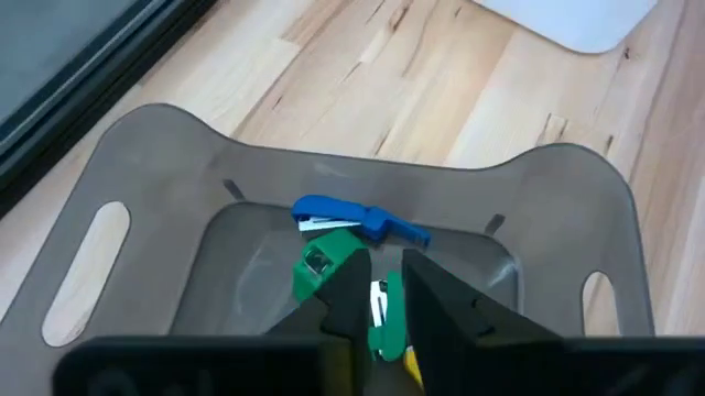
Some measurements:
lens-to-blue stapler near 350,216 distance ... 18 cm
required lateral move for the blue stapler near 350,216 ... left
